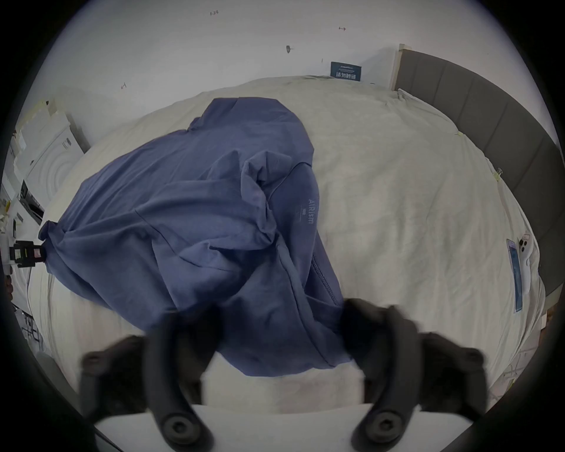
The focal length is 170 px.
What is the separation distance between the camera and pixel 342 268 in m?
0.136

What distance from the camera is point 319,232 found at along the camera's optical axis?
0.502 feet

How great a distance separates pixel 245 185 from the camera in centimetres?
19.7

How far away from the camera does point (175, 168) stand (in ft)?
0.697

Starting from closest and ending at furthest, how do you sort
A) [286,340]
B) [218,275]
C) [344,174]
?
[286,340], [218,275], [344,174]

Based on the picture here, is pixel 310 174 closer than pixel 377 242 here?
No

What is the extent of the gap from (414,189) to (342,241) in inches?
5.46

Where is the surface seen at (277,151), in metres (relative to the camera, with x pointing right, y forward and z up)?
(-0.009, 0.266, 0.128)

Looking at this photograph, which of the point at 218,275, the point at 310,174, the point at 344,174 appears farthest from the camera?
the point at 310,174

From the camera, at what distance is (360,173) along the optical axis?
191 mm

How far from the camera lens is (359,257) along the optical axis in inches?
5.48

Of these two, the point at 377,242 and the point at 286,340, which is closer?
the point at 286,340

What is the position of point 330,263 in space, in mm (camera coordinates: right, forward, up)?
(41, 139, -32)

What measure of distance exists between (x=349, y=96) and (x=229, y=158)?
0.427 meters

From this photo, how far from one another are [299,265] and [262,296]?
0.047 metres

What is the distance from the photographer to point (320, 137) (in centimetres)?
23.5

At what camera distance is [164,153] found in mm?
241

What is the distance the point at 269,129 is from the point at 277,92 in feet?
1.019

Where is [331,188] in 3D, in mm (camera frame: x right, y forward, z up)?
(54, 179, 42)

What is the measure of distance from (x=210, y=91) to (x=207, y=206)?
2.589 ft

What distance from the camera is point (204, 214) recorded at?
0.213 m

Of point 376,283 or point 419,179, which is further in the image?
point 419,179

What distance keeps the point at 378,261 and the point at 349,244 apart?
3.3cm
